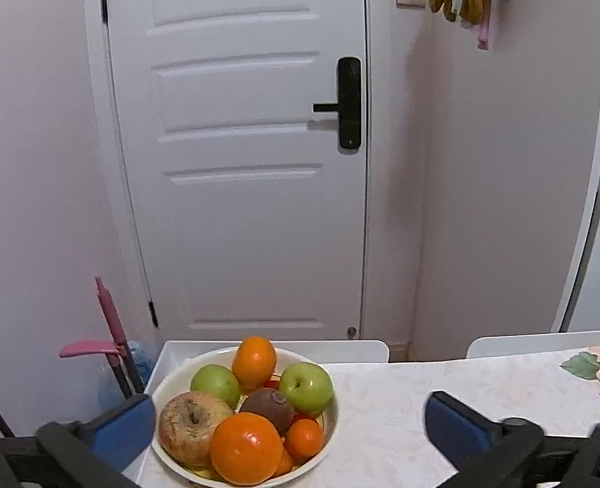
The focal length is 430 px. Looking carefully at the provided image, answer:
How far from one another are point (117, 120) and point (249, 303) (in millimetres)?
778

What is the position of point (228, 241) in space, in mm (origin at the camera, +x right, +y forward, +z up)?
(-237, 1420, 9)

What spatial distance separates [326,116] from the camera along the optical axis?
1251mm

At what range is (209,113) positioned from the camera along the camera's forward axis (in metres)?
1.248

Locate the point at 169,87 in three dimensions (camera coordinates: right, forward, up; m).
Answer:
(-0.387, 1.212, 0.482)

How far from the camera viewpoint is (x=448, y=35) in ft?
3.261

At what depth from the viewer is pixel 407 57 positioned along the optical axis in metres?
1.167

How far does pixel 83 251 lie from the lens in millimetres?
1152

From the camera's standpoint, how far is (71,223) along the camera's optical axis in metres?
1.091

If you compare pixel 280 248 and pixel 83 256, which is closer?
pixel 83 256

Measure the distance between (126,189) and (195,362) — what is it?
102.0cm

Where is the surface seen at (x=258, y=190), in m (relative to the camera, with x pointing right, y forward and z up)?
(-0.128, 1.347, 0.170)

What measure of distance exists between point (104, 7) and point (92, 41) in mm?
117

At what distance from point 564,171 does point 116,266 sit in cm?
132.2

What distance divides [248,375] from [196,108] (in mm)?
1002

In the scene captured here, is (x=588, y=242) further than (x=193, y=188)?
No

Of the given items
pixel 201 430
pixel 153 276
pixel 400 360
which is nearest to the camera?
pixel 201 430

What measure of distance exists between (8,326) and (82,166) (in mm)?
548

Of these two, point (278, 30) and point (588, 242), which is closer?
point (588, 242)

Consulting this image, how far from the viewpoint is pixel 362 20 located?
112.7cm

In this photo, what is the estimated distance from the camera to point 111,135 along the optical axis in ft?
4.115

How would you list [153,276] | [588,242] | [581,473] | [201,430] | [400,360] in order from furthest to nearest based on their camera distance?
[400,360], [153,276], [588,242], [201,430], [581,473]

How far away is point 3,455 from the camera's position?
0.071m
